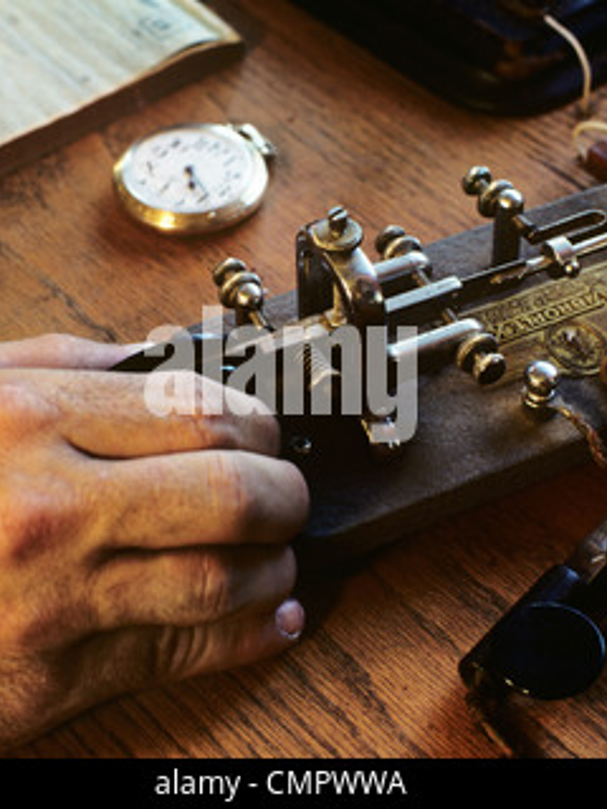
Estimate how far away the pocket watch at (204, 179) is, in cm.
49.3
